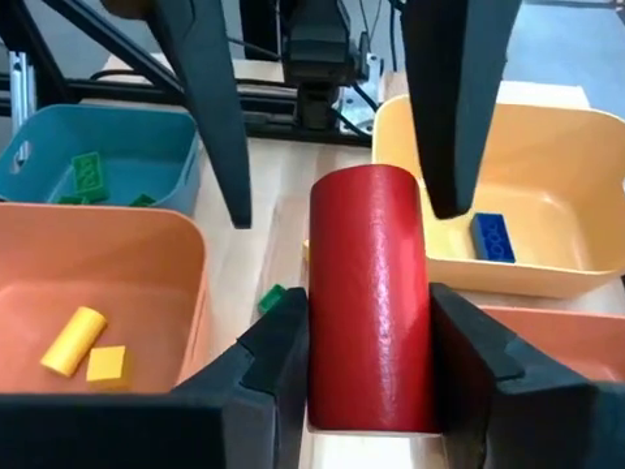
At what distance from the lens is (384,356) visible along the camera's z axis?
3.48 inches

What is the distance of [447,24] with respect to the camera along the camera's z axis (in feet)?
0.334

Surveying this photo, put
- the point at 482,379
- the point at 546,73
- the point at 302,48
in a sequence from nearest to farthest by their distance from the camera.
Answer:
the point at 482,379
the point at 302,48
the point at 546,73

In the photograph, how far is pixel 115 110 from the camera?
0.497 metres

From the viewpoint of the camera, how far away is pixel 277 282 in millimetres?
457

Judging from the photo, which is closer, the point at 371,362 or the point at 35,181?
the point at 371,362

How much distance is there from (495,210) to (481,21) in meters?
0.460

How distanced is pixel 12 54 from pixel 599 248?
0.724 meters

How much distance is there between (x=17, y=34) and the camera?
1.611 ft

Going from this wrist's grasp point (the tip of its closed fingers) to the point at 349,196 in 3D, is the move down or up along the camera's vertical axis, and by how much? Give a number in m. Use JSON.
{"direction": "up", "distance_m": 0.028}

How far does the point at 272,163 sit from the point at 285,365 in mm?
508

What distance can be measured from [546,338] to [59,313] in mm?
474

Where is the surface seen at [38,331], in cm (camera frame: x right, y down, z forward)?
(-27.4, 9.7, 41.5)

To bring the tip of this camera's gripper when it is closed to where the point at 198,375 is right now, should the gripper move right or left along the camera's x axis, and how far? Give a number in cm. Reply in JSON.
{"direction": "left", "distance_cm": 2.8}

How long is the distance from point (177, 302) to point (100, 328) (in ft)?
0.246

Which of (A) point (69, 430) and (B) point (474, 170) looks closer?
(A) point (69, 430)

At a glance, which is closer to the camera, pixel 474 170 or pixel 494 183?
pixel 474 170

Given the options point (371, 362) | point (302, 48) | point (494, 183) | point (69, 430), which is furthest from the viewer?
point (494, 183)

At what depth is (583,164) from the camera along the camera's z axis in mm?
479

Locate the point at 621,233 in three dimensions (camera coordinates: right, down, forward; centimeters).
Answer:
(31.6, -0.1, 42.9)

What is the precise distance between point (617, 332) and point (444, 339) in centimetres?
38.4

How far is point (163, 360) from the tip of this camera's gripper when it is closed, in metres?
0.345

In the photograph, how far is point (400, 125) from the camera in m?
0.469

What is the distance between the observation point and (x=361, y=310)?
3.64 inches

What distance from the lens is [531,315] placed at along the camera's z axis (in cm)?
35.9

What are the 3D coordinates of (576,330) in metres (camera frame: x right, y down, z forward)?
(0.232, 0.084, 0.369)

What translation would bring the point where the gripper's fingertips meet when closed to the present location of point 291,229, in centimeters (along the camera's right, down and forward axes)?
(-3.6, -2.4, 39.0)
